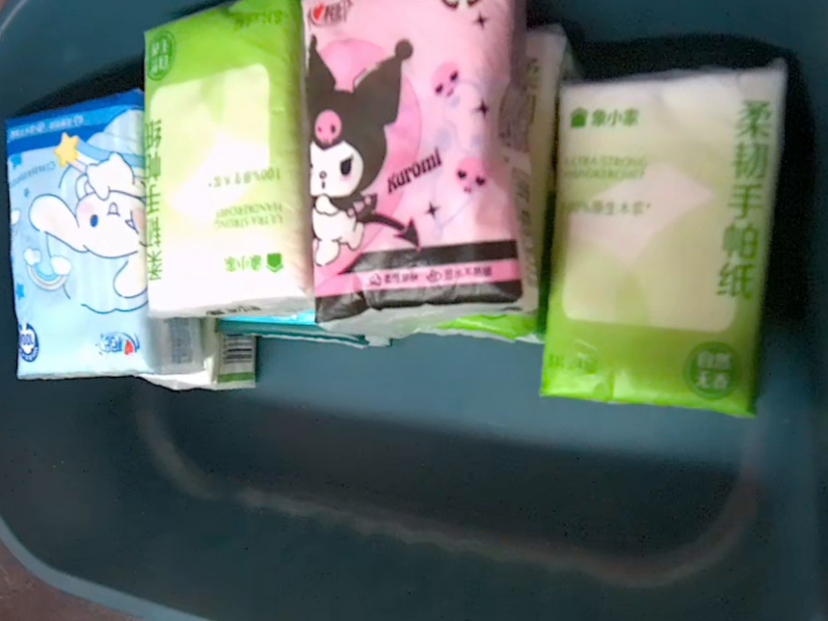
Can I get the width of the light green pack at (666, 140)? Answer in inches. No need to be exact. 2
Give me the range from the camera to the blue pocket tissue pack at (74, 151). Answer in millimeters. 184
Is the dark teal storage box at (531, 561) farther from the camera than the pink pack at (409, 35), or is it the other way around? dark teal storage box
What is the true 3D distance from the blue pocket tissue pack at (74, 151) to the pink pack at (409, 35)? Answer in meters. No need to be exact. 0.11
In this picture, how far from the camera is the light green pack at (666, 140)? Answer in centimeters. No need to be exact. 15
